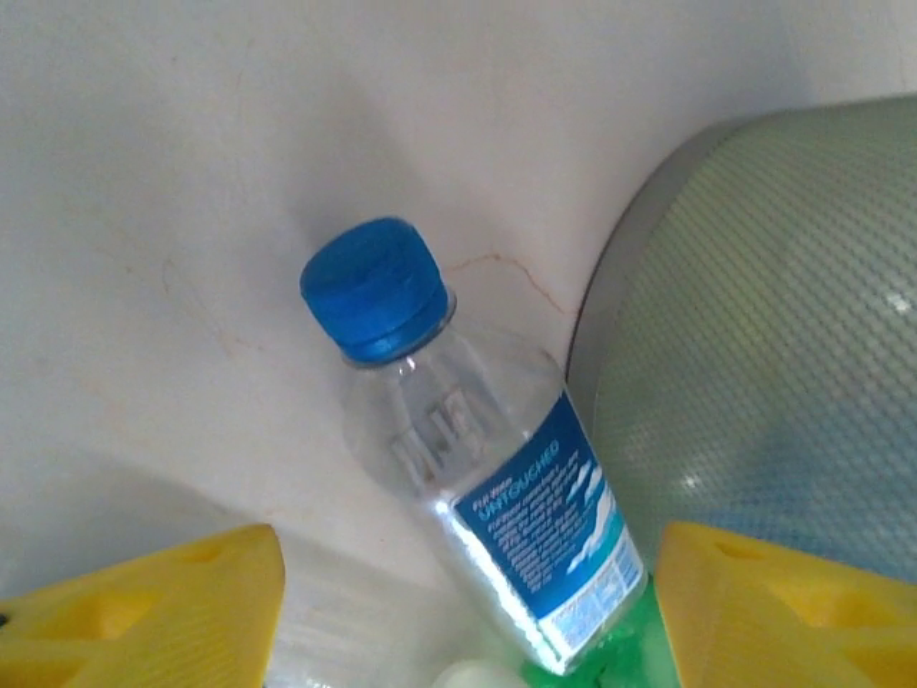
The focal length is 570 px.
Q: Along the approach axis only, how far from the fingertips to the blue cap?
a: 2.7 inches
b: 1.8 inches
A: b
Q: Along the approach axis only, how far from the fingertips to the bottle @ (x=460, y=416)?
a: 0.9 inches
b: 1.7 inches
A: b
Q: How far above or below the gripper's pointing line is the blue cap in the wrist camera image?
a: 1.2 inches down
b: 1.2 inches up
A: b
